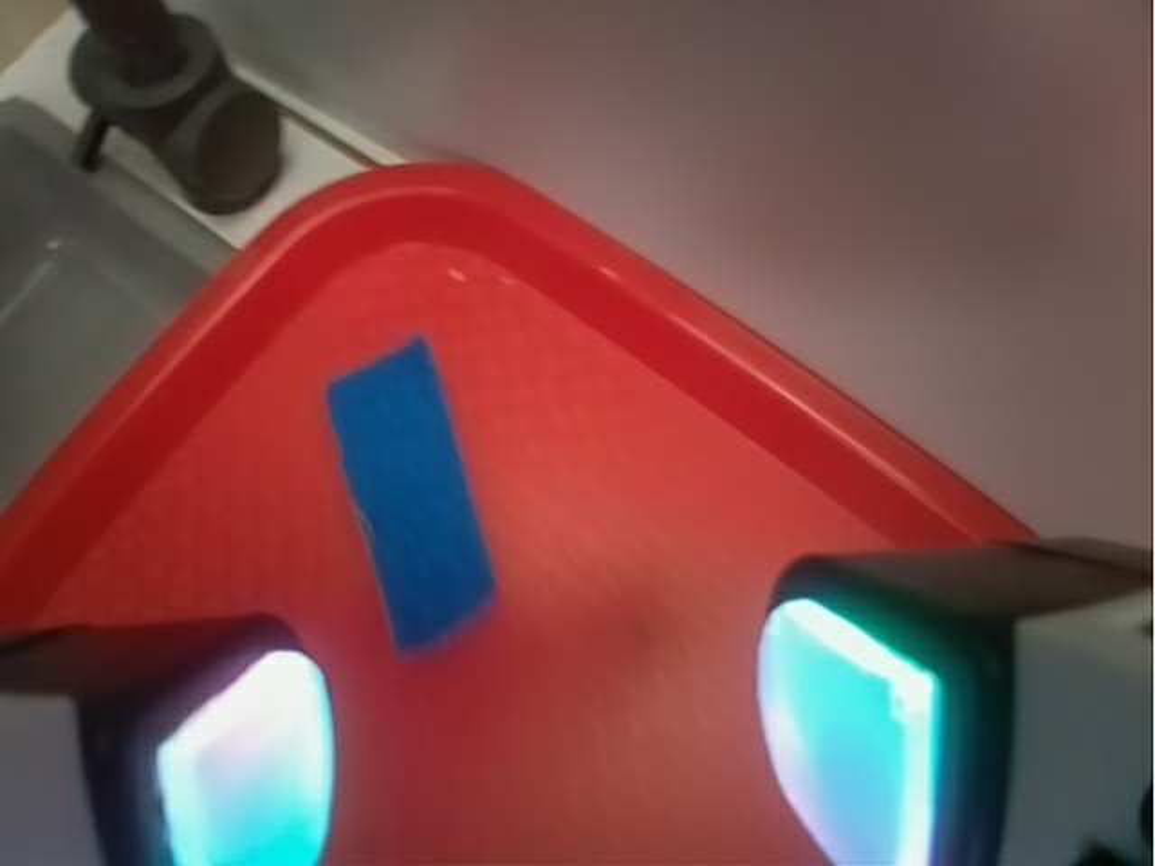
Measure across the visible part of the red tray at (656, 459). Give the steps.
True size ≈ 18.4 cm
Edges: (167, 336), (764, 751)
Apparent size = √((764 − 167)² + (751 − 336)²) = 727 px
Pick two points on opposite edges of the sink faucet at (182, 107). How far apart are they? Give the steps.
True size ≈ 5.1 cm
Edges: (89, 107), (275, 107)
Apparent size = 275 − 89 = 186 px
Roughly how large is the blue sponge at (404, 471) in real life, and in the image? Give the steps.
True size ≈ 6.5 cm
Edges: (375, 365), (449, 632)
Apparent size = √((449 − 375)² + (632 − 365)²) = 277 px
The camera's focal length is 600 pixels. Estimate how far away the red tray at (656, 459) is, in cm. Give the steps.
Distance = focal length × true size ÷ apparent size = 600 × 18.4 ÷ 727 = 15.2 cm
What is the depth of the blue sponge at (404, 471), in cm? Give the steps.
Distance = focal length × true size ÷ apparent size = 600 × 6.5 ÷ 277 = 14.1 cm
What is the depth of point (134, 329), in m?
0.201
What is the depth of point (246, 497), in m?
0.153
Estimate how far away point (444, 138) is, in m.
0.170
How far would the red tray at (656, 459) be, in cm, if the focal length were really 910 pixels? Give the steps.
Distance = focal length × true size ÷ apparent size = 910 × 18.4 ÷ 727 = 23.0 cm
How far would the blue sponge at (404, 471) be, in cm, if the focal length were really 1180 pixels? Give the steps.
Distance = focal length × true size ÷ apparent size = 1180 × 6.5 ÷ 277 = 27.7 cm
